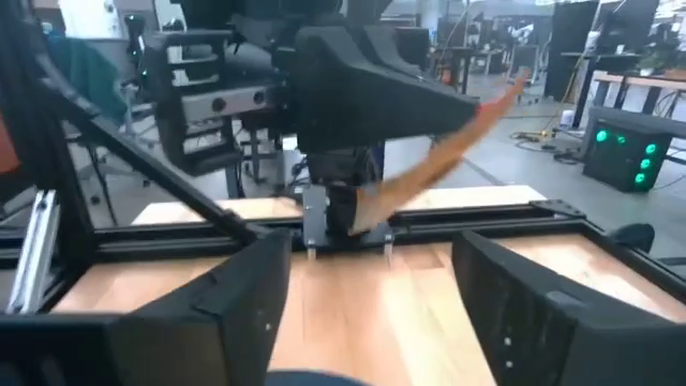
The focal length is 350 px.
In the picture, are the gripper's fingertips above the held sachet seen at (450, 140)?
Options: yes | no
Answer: no
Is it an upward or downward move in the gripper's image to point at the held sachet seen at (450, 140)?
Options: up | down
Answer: up
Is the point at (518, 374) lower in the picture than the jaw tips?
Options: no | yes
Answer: yes
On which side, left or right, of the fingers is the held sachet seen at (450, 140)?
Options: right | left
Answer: right
